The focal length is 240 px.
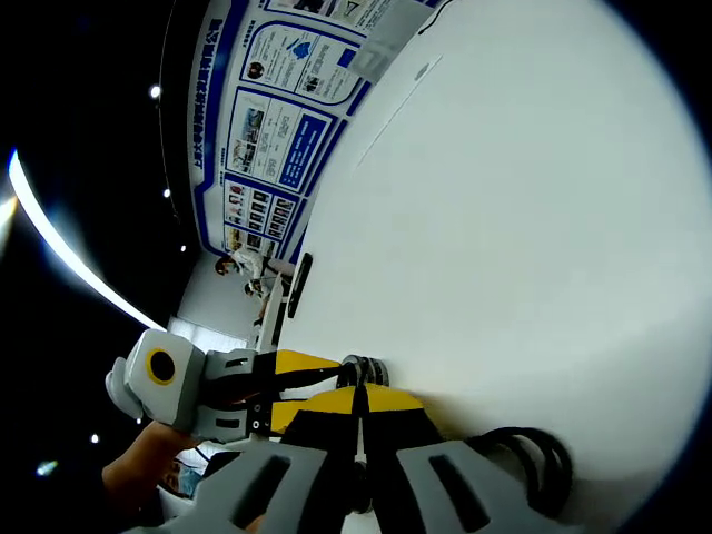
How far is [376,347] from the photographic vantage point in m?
0.157

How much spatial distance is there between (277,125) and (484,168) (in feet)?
8.069

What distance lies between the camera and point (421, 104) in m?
0.225

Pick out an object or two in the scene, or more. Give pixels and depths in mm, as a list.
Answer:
- wheel (365,369): 132 mm

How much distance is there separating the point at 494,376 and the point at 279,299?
211.0 cm

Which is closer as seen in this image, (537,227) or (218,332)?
(537,227)

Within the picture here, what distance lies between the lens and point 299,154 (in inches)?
87.38

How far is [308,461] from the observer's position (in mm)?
48

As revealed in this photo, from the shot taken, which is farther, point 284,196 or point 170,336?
point 284,196

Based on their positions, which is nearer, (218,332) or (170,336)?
(170,336)

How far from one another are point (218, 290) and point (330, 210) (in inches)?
167.19

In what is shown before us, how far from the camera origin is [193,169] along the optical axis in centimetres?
228.5

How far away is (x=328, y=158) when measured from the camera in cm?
227.9

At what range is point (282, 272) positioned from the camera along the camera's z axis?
88.77 inches

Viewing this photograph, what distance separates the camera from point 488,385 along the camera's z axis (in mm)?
72

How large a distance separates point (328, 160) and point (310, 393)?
2.487 meters

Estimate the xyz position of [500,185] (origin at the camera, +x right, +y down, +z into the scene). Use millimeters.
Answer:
(68, -44, 95)

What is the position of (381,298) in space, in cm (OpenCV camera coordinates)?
(1.5, 1.7, 17.5)
